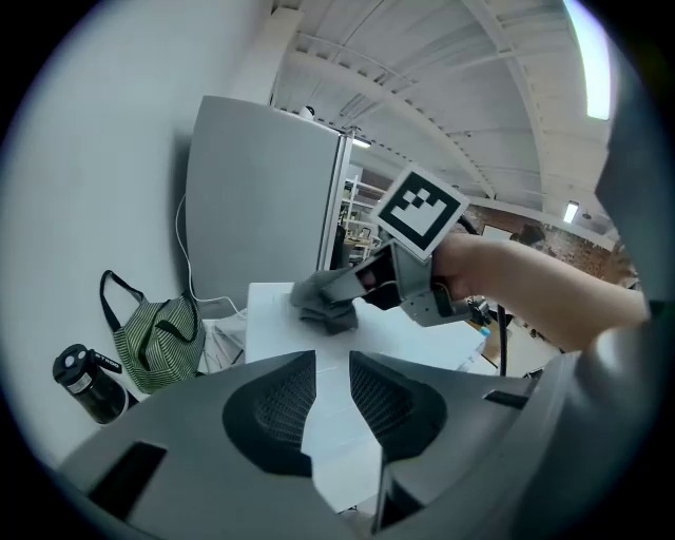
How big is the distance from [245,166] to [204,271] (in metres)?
0.412

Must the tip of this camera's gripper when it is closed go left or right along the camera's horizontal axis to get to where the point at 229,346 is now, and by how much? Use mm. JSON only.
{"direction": "left", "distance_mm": 304}

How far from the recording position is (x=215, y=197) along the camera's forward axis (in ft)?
1.469

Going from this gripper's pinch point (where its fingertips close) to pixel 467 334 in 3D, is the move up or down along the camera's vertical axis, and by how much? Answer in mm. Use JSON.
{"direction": "down", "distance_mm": 84}

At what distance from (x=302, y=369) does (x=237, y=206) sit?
0.596 m

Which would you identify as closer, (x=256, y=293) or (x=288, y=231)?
(x=256, y=293)

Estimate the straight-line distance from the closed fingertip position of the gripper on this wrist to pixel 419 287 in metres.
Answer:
0.080

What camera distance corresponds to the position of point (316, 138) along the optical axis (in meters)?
0.523

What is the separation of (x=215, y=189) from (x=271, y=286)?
45.3 cm

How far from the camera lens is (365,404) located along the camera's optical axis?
8.1 centimetres

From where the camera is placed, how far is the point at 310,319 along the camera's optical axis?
0.223 meters

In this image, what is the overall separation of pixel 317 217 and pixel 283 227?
0.147 meters

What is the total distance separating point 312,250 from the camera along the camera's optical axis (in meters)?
0.669

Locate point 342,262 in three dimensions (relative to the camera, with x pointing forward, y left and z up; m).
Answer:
(1.656, -0.047, 0.049)

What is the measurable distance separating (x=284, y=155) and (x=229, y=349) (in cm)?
65.7

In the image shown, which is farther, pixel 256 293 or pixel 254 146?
pixel 254 146

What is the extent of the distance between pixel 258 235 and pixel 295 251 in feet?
0.518

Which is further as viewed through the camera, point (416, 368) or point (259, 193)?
point (259, 193)

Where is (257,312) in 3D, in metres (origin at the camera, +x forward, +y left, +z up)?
(0.217, 0.118, -0.068)

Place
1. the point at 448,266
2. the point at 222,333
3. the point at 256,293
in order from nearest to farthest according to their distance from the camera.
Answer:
the point at 448,266 → the point at 256,293 → the point at 222,333

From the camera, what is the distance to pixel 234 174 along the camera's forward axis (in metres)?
0.451

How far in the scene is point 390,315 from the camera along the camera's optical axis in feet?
0.876

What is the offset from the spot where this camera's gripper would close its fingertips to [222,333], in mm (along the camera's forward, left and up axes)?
(273, 343, -141)

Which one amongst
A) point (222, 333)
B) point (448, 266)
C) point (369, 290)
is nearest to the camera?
point (448, 266)

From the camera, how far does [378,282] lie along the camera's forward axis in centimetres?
16.3

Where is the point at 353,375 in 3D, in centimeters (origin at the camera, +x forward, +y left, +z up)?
(9.5, -1.1, -7.4)

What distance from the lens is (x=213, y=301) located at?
20.99 inches
